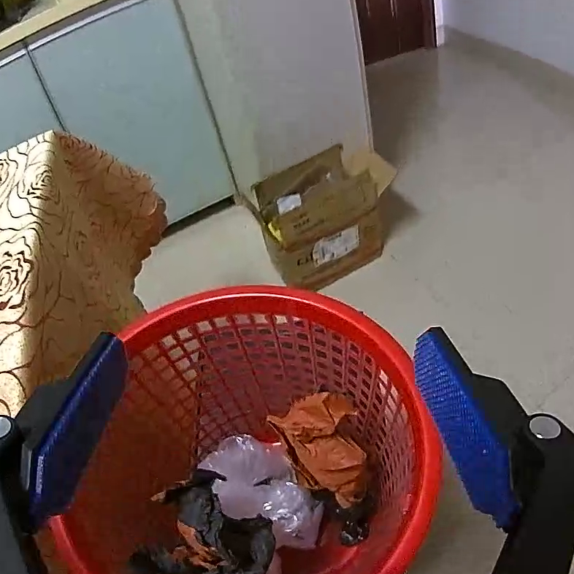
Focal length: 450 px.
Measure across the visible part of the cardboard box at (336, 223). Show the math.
Actual size ≈ 29.4 cm
Endpoints: (306, 159), (357, 266)
Apparent size = √((357 - 306)² + (266 - 159)²) = 119 px
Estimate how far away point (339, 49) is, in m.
0.958
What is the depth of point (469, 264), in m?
1.064
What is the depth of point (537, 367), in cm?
81.4
